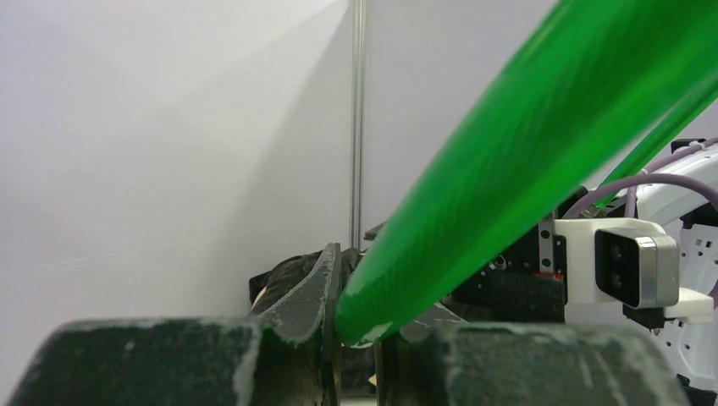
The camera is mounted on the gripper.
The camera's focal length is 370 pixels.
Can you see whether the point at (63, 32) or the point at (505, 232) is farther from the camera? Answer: point at (63, 32)
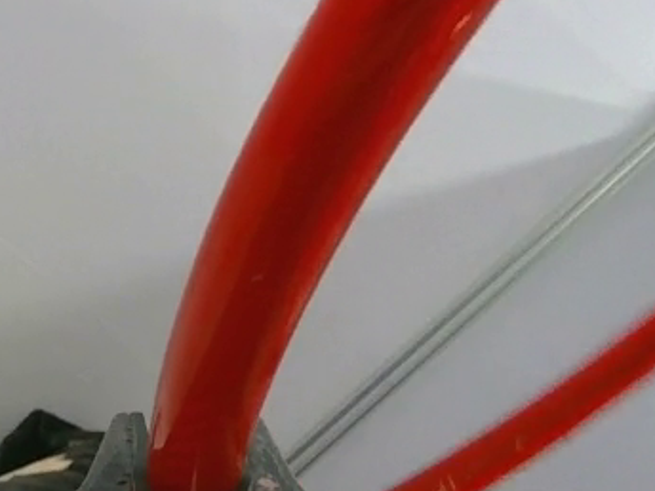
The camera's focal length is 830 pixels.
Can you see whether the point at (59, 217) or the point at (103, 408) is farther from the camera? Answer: point at (103, 408)
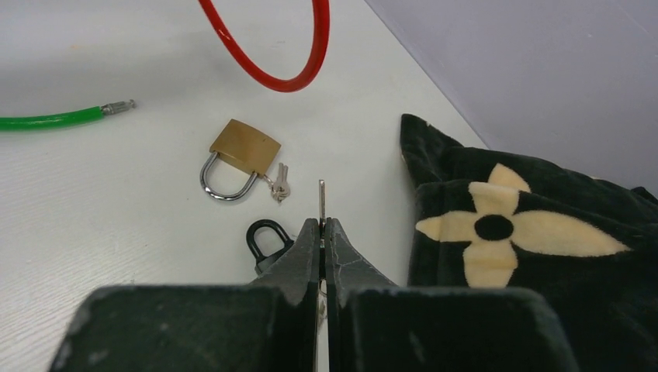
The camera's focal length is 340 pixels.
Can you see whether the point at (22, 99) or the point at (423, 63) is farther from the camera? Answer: point at (423, 63)
